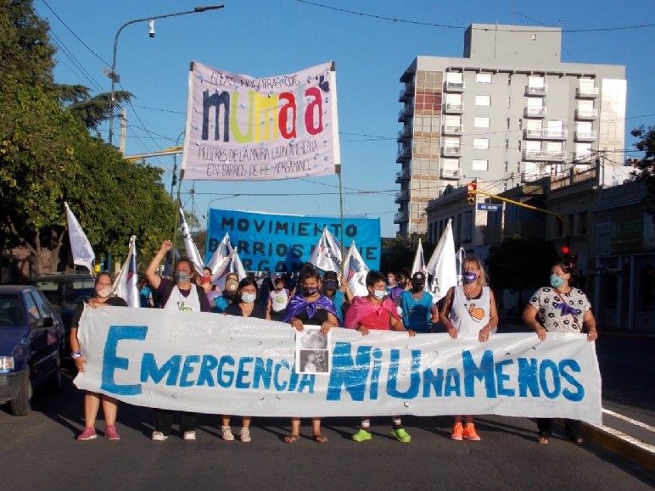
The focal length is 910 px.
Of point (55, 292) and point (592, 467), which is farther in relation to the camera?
point (55, 292)

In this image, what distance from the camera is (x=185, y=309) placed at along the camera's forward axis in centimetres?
917

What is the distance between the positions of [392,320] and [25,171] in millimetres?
13154

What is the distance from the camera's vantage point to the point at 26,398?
10136 millimetres

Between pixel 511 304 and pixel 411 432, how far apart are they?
5349cm

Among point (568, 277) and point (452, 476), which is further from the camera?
point (568, 277)

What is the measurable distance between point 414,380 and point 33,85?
25.6 m

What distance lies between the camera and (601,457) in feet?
27.6

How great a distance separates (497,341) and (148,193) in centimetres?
2706

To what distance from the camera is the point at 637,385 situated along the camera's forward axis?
48.7 ft

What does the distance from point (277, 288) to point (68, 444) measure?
16.8 ft

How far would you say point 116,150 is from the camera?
33.1 metres

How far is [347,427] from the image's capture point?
9.72 metres

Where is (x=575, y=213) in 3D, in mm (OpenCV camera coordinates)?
(13982, -1817, 51334)

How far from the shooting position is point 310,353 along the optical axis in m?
8.95

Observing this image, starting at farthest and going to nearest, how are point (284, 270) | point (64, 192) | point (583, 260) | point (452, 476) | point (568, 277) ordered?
point (583, 260) > point (64, 192) > point (284, 270) > point (568, 277) > point (452, 476)

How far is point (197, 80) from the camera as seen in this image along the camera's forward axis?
11291 millimetres

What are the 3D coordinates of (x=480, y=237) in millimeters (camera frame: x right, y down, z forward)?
(11388, -632, 67731)

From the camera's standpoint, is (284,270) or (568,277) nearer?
(568,277)

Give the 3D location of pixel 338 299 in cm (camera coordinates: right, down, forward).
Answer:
(14, 72, 1213)

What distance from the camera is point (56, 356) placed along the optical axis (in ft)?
39.5

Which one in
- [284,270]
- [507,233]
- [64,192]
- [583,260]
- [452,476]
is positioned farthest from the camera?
[507,233]

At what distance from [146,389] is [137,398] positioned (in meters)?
0.12
